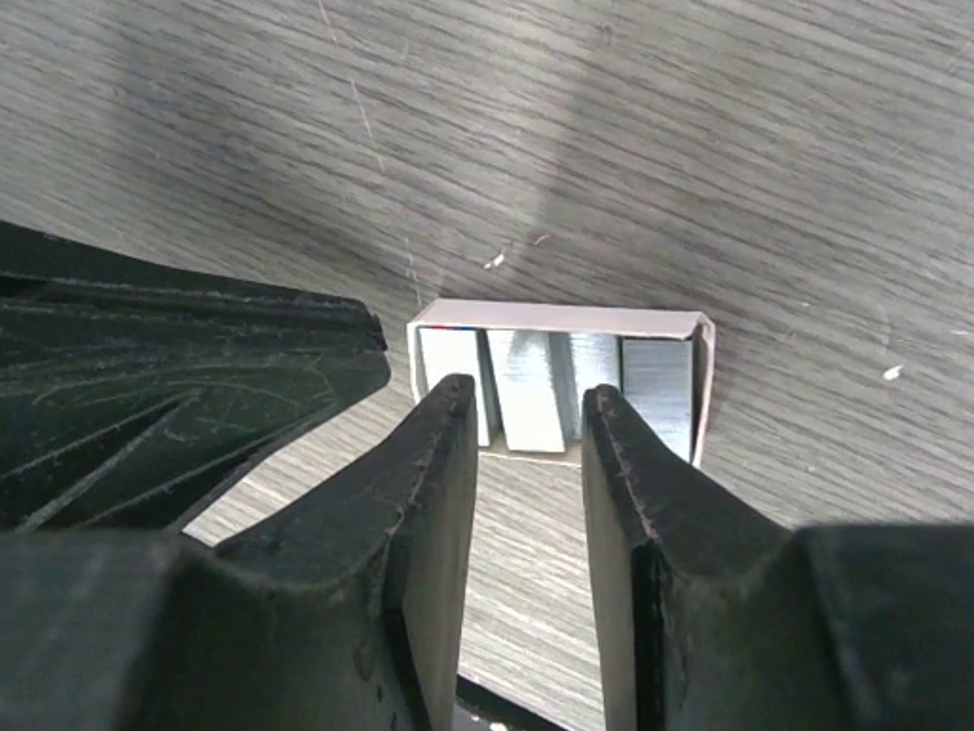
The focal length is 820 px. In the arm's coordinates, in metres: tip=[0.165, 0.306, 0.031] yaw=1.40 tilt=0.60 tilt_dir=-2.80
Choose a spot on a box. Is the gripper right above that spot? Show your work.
Box: at (555, 350)
Going straight down, the gripper lands at: (544, 378)
Error right in the picture: about 0.002 m
Error up in the picture: about 0.005 m
Picture right, in the arm's axes = (cos(yaw), sin(yaw)) = (cos(1.40), sin(1.40)) = (0.170, 0.985)
Picture up, in the arm's axes = (-sin(yaw), cos(yaw)) = (-0.985, 0.170)
Move = error right * picture right + error up * picture up = 0.002 * (0.170, 0.985) + 0.005 * (-0.985, 0.170) = (-0.005, 0.003) m
Goal = tip + move = (0.165, 0.306) + (-0.005, 0.003) = (0.160, 0.309) m
Length of the move = sqrt((-0.005)^2 + 0.003^2) = 0.006 m
Lined up (within 0.02 m)? 0.006 < 0.02, so yes
